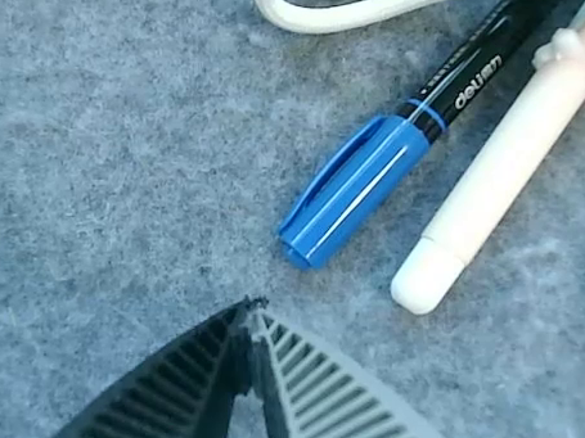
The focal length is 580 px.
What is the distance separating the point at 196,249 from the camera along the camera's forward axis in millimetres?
142

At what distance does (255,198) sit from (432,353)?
2.16 inches

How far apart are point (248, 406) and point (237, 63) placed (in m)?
0.085

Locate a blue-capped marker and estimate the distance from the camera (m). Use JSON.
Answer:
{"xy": [352, 192], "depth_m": 0.132}

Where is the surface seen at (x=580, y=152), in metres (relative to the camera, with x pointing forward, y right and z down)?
(0.136, 0.066, -0.015)

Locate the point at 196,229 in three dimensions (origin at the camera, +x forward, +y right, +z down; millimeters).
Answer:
(142, -24, 3)

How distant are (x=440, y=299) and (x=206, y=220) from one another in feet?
0.191

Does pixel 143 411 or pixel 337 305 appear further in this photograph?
pixel 337 305

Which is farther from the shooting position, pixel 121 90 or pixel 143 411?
pixel 121 90

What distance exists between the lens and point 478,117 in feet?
0.457

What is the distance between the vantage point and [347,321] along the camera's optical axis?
0.135 meters

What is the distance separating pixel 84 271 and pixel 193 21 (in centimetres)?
7.1

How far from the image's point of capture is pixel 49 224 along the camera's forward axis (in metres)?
0.146

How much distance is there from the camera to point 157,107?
0.489 ft

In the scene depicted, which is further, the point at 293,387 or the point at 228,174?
the point at 228,174

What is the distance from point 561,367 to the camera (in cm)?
12.9

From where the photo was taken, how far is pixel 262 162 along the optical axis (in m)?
0.144

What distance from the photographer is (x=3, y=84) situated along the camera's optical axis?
0.155 metres
